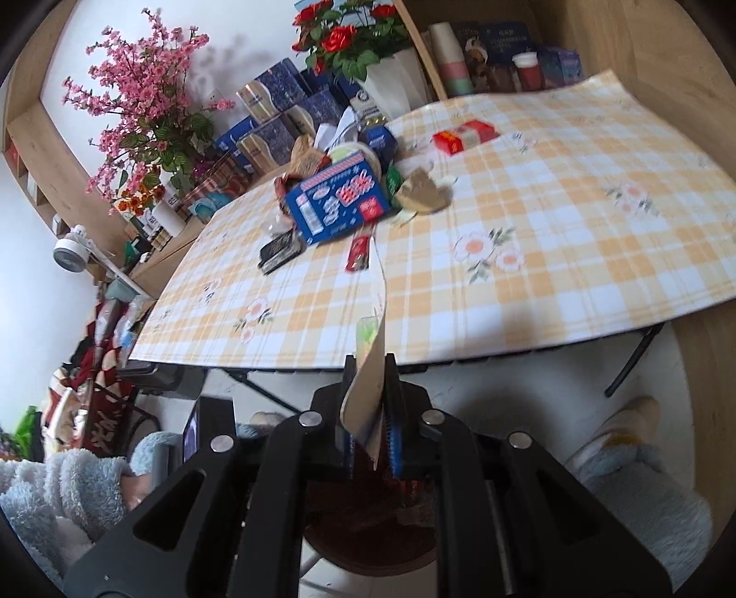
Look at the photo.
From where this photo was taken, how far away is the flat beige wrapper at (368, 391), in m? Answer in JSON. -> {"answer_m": 0.088}
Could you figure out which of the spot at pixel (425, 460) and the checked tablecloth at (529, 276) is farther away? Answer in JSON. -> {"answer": "checked tablecloth at (529, 276)"}
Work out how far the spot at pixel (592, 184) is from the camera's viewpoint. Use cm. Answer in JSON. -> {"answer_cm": 22.7}
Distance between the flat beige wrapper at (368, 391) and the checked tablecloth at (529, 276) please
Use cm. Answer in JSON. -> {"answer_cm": 18.4}
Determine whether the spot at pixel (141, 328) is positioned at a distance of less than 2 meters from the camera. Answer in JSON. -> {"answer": true}
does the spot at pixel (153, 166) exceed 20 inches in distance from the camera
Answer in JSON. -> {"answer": true}
